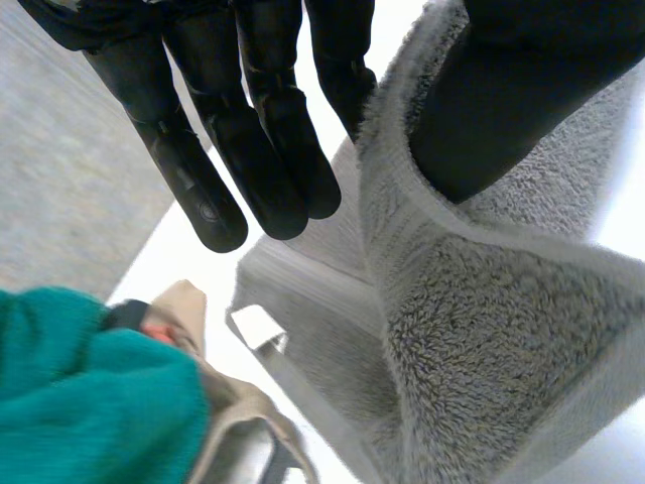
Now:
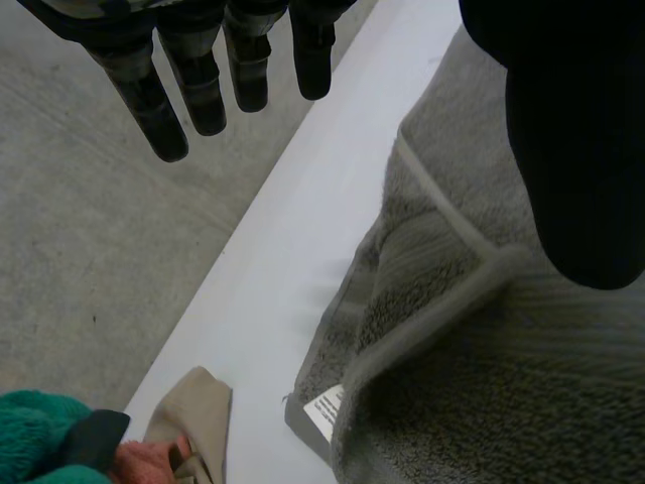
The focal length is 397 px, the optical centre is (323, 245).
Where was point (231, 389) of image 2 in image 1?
[206, 295]
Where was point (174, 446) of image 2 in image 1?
[169, 328]
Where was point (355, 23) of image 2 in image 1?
out of view
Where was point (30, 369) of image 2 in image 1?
[19, 273]
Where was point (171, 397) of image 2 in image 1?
[161, 298]
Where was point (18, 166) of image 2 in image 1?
out of view
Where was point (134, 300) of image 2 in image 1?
[109, 221]
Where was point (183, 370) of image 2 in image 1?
[159, 281]
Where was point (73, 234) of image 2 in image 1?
[53, 158]
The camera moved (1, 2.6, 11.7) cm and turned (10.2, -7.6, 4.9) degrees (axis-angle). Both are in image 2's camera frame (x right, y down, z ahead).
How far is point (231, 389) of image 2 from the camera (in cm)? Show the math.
In image 1: (206, 295)
Lens distortion: small
Corrected for the turn = (206, 295) rotated by (-10.2, 7.6, -4.9) degrees = (266, 375)
Parallax in x = 266 - 231 = 35 px
Pixels from centre = 266 - 323 = -57 px
Depth = (focal length * move right - pixels from centre * move ahead) / parallax = (397 * 1 - (-57) * 11.7) / 35 = (397 - (-666.9)) / 35 = 1063.9 / 35 = 30.4 cm
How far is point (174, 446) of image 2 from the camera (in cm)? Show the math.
In image 1: (169, 328)
Lens distortion: small
Corrected for the turn = (169, 328) rotated by (-10.2, 7.6, -4.9) degrees = (231, 411)
Parallax in x = 231 - 174 = 57 px
Pixels from centre = 231 - 323 = -92 px
Depth = (focal length * move right - pixels from centre * move ahead) / parallax = (397 * 1 - (-92) * 11.7) / 57 = (397 - (-1076.4)) / 57 = 1473.4 / 57 = 25.8 cm
